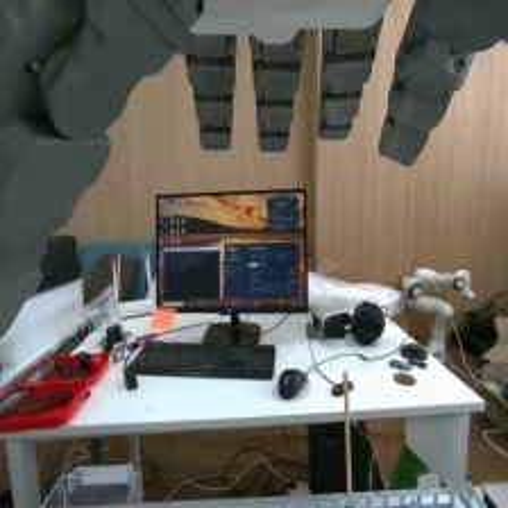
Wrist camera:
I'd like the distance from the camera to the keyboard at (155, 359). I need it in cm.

93.7 centimetres

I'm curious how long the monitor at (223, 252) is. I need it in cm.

51.6 centimetres

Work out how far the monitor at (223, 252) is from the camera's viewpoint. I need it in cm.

106.3 centimetres

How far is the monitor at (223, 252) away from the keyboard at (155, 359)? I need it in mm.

335 millimetres

